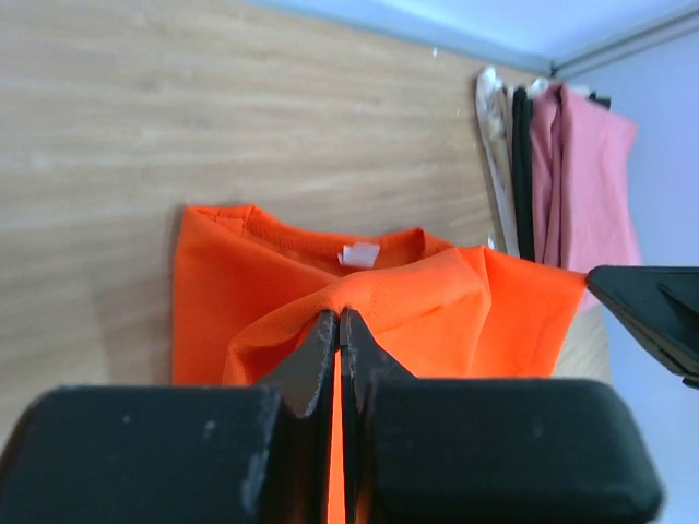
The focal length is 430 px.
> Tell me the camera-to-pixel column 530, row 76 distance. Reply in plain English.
53.9 cm, roughly.
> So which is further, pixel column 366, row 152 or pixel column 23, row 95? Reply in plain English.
Farther: pixel column 366, row 152
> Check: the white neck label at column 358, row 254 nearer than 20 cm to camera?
No
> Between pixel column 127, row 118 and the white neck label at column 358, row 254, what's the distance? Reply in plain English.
Around 14.3 cm.
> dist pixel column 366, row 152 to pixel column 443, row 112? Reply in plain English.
approx 11.9 cm
